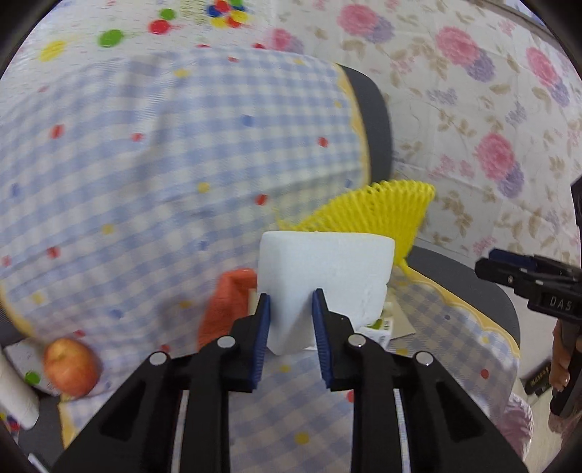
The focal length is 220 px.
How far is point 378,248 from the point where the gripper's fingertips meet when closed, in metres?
0.07

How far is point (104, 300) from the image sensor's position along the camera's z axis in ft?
0.56

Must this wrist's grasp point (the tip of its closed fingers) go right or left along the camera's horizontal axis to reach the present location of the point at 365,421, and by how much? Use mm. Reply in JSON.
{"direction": "right", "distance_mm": 19}

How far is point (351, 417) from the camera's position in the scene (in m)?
0.15

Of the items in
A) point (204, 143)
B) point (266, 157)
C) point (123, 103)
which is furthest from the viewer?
point (266, 157)

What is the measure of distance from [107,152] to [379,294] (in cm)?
26.0

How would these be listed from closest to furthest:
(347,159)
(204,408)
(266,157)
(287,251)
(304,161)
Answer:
(204,408) → (287,251) → (266,157) → (304,161) → (347,159)

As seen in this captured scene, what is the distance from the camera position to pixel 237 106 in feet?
0.70

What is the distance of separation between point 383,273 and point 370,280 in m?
0.01

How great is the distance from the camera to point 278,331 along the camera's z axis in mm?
116

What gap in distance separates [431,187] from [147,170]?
0.969 ft

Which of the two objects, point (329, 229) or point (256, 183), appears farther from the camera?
point (256, 183)

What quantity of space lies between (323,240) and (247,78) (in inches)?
9.26

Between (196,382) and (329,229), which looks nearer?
(196,382)

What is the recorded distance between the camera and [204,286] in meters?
0.26

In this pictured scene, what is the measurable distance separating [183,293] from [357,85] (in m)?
0.43

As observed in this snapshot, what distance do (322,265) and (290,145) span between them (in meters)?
0.20

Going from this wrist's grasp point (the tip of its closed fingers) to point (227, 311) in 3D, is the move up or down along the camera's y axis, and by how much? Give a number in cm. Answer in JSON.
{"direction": "down", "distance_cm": 4.3}

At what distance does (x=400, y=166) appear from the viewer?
0.48 metres

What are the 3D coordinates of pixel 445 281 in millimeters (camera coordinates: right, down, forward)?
(260, 59, 308)

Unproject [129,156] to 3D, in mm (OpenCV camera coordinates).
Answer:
(-145, -80, 152)

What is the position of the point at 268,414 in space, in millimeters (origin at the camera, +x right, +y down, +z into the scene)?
(-20, 153, 162)

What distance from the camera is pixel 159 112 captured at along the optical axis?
16.3cm

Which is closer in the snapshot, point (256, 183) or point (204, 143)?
point (204, 143)

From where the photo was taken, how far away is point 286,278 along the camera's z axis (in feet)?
0.36

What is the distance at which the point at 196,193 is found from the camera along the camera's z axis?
0.21 m

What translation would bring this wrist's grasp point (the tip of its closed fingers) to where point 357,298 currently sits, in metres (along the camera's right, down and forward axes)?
(0.046, 0.001, 0.013)
